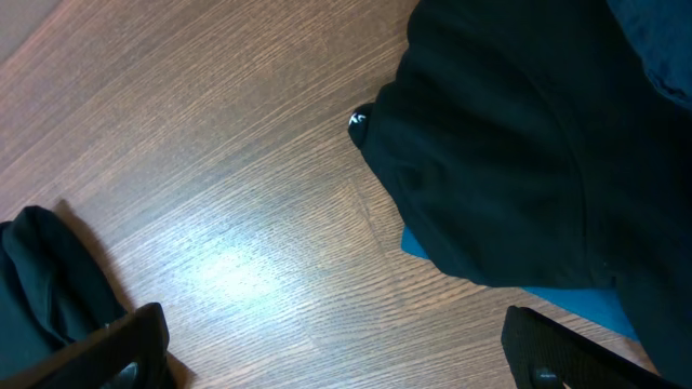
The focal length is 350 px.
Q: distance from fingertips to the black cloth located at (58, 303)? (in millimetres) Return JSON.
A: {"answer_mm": 340}
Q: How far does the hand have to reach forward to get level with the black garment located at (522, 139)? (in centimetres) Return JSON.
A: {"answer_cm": 11.2}
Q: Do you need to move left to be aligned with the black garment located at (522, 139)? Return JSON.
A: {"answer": false}
